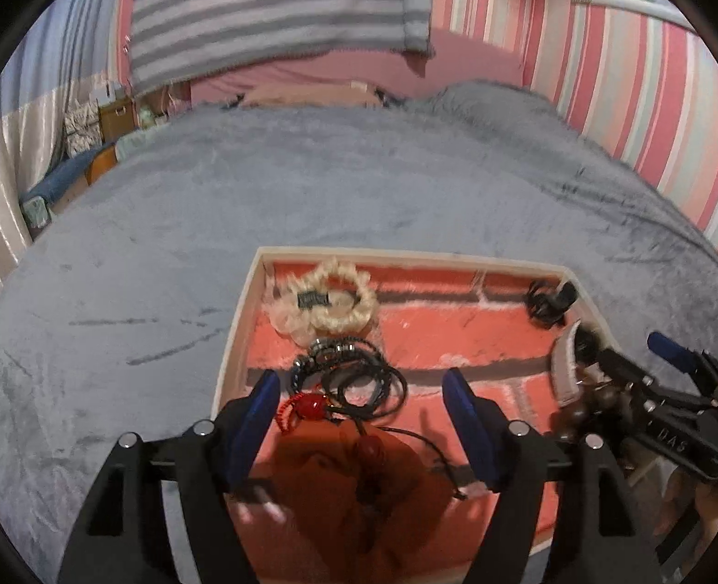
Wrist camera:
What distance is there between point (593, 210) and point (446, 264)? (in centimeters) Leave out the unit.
49.8
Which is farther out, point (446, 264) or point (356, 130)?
point (356, 130)
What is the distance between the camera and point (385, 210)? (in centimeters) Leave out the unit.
36.7
